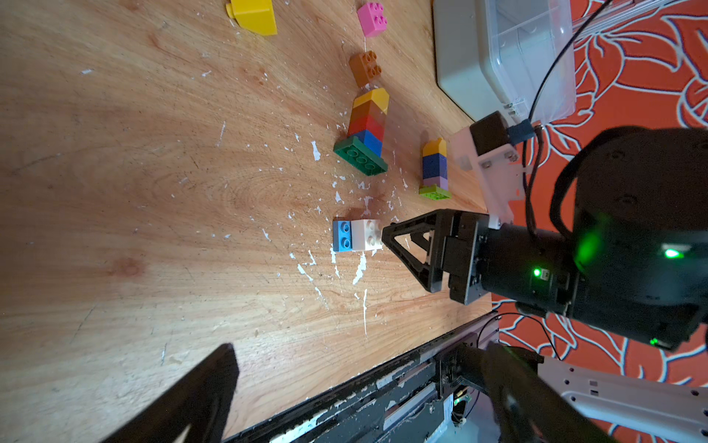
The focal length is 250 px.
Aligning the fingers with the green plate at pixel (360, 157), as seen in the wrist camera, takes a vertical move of 1.4 cm up.
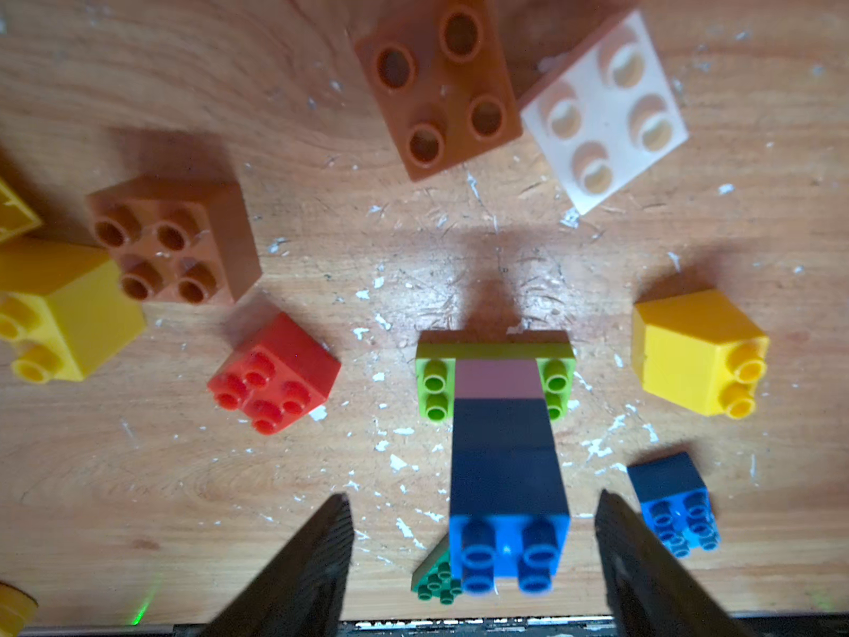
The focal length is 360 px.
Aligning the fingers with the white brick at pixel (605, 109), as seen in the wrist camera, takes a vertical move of 8.9 cm up.
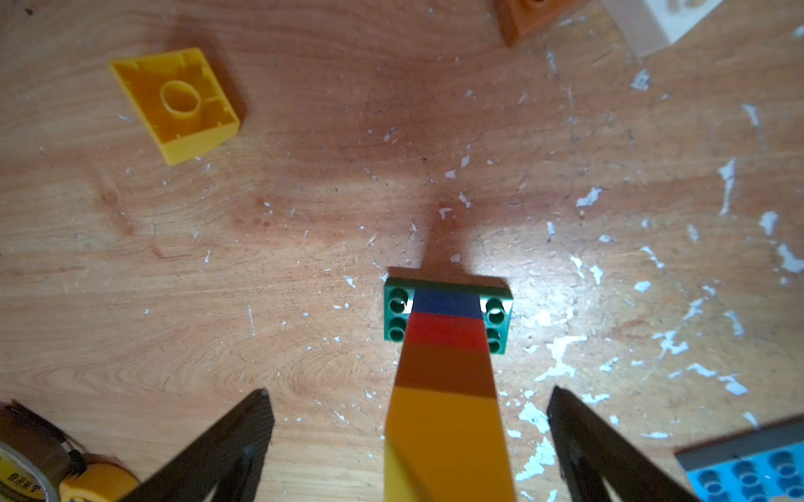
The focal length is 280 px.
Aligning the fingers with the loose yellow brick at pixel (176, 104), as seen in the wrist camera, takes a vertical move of 8.3 cm up.
